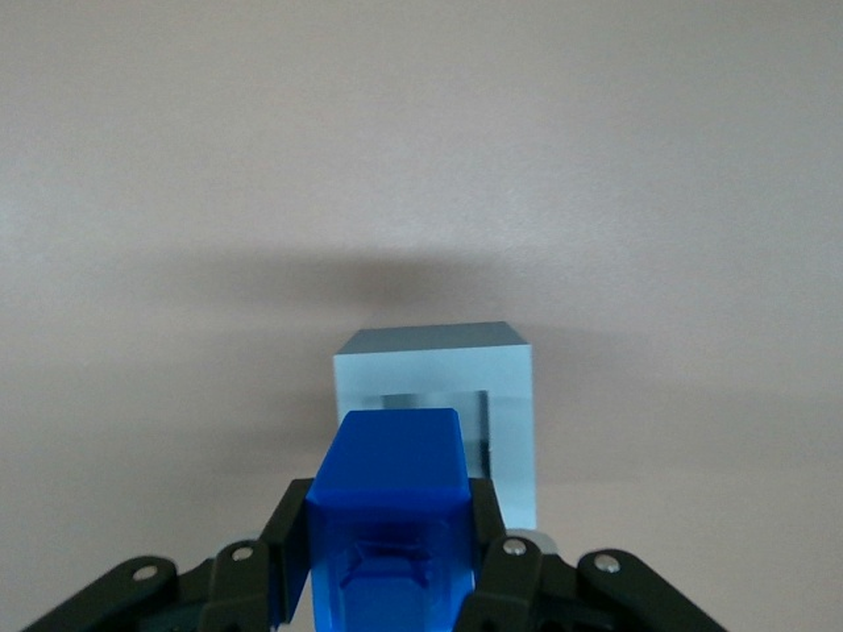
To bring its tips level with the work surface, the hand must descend 0.158m.
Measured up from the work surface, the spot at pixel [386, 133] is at 0.000m.
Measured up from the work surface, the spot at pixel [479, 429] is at 0.071m.
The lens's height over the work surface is 0.306m.
